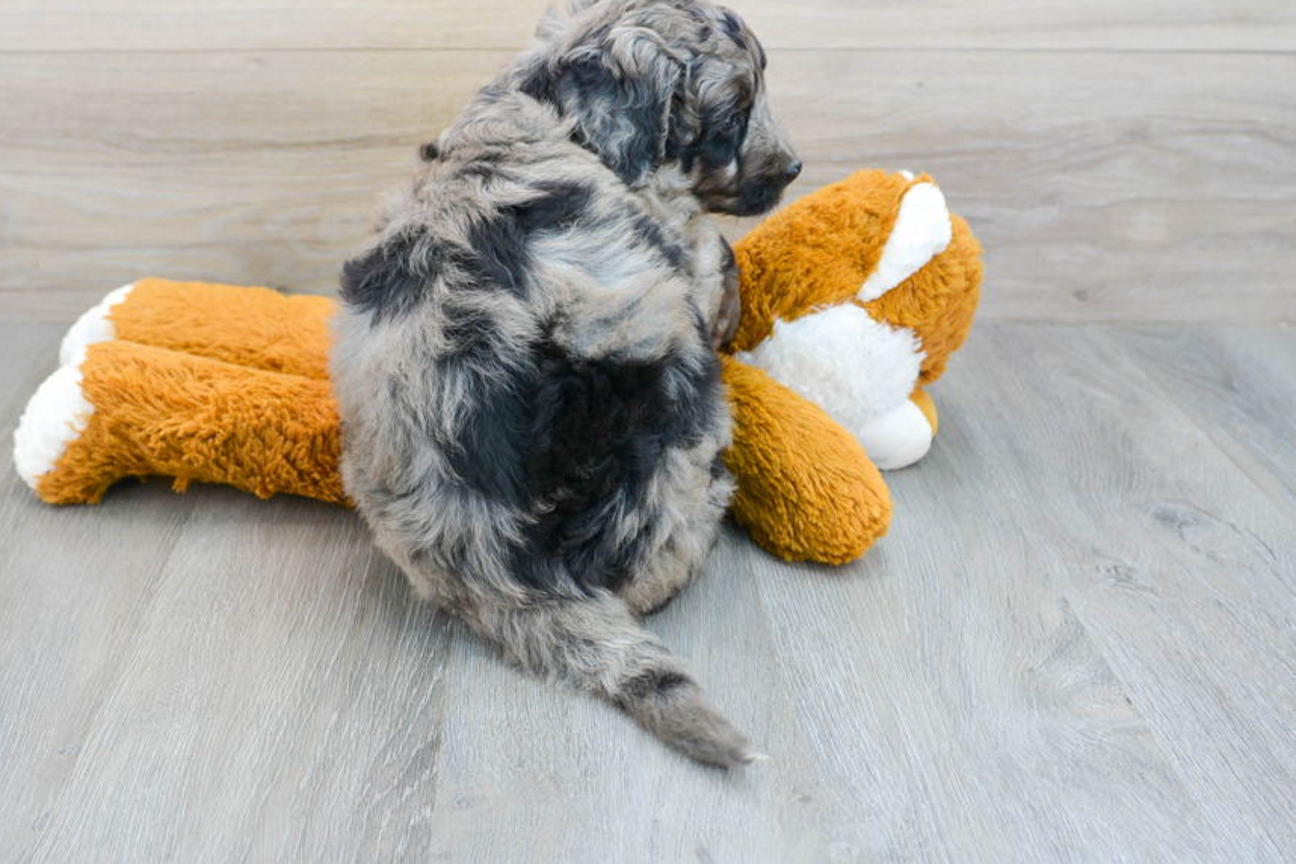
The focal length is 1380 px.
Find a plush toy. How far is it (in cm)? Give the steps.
Pixel: (786, 375)
Edge pixels: (23, 420), (959, 345)
Size in the image = √((959 - 23)² + (420 - 345)²) = 939 px
Real size ≈ 45.7 cm
Depth = focal length · real size / size in the image = 1380 · 45.7 / 939 = 67.2 cm
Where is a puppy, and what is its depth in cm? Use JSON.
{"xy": [567, 345], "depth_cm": 54.7}
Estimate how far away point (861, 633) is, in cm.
60.5
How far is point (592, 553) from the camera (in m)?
0.57
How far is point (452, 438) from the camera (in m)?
0.55
